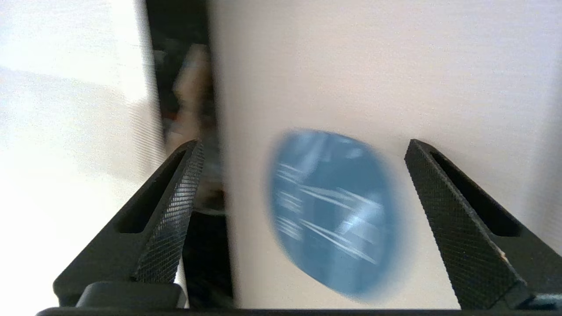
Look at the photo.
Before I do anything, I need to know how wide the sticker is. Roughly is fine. 6cm
